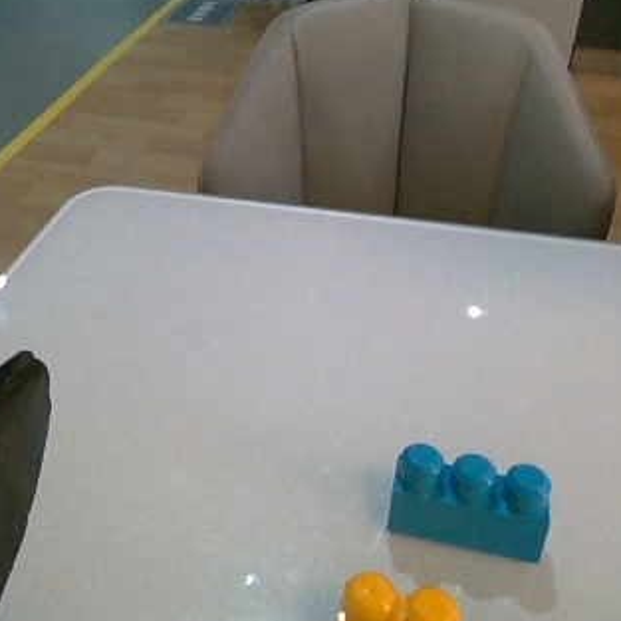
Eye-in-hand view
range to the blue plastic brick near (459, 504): 0.465 metres
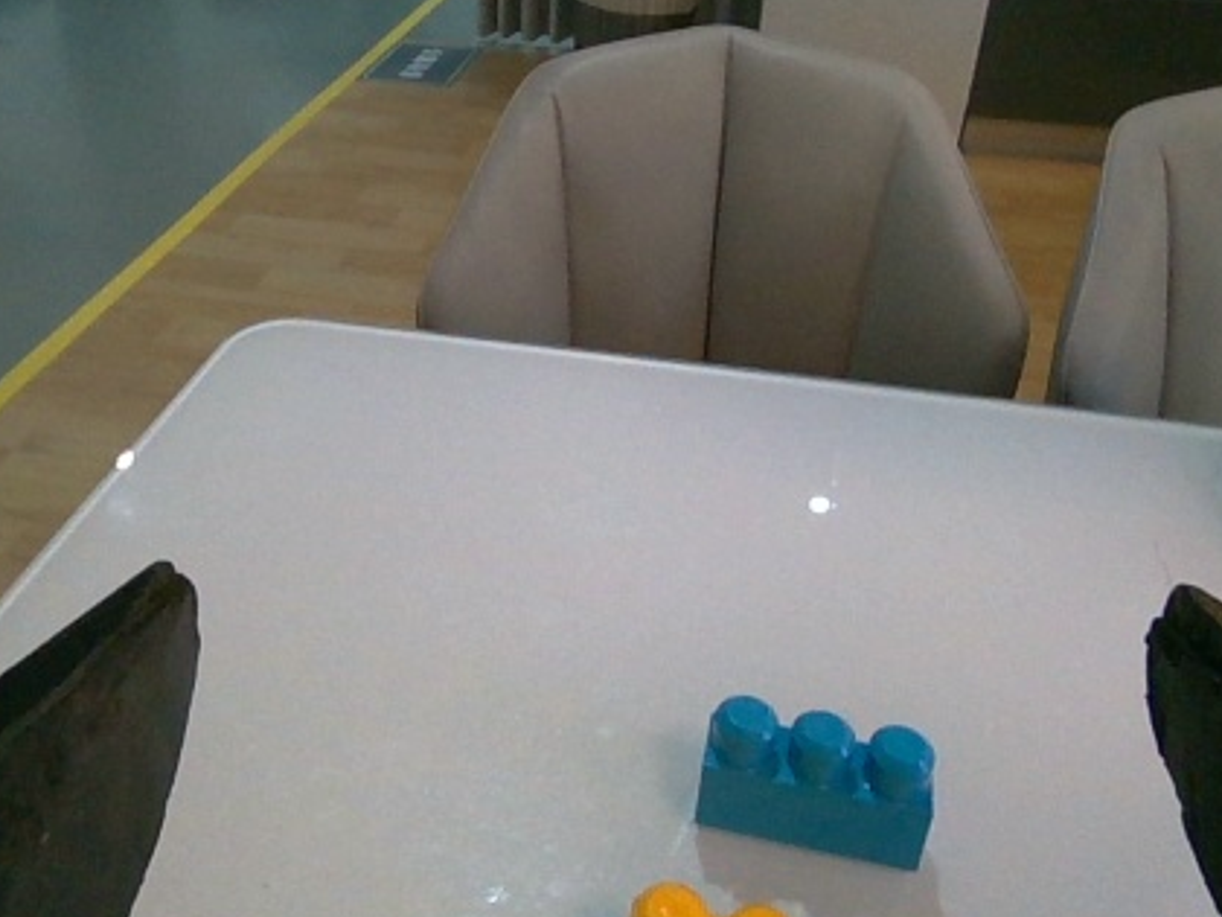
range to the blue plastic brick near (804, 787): 0.466 metres
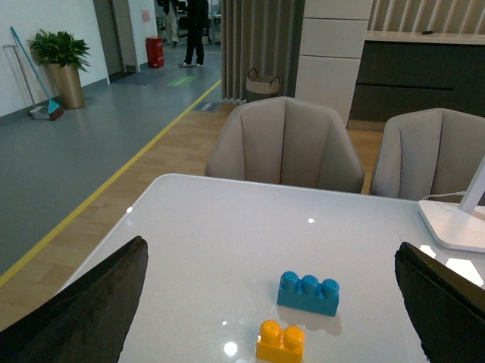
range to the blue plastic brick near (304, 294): 0.465 metres
